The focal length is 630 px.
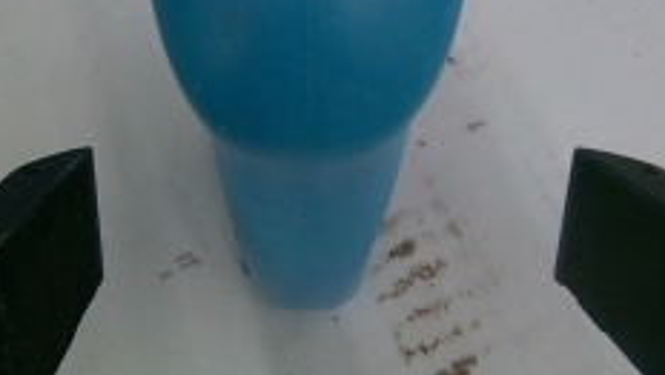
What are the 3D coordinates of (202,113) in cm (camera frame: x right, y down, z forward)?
(-2.1, -1.2, 9.6)

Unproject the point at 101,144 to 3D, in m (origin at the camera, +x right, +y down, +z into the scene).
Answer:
(-0.095, -0.018, 0.248)

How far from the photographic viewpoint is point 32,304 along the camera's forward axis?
0.075 m

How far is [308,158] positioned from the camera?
9.8 cm

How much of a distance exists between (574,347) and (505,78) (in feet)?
0.356

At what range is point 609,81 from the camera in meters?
0.267

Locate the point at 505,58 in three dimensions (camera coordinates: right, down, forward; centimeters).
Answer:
(7.3, -5.5, 27.0)

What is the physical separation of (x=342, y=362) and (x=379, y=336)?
0.016 m

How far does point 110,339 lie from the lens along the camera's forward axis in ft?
0.726

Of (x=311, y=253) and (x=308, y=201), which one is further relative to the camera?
(x=311, y=253)

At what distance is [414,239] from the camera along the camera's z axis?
239mm

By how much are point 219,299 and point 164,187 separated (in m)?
0.050

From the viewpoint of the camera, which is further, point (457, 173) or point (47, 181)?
point (457, 173)

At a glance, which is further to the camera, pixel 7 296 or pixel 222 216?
pixel 222 216

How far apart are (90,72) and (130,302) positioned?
103mm

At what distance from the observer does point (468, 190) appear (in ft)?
0.810

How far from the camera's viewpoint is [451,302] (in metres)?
0.231

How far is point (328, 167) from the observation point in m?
0.103

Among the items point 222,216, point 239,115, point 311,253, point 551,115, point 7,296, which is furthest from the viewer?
point 551,115

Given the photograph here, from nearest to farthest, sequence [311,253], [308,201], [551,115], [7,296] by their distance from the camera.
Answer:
[7,296] → [308,201] → [311,253] → [551,115]

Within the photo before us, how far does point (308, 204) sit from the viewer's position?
12.7 cm

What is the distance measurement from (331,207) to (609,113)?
0.574ft
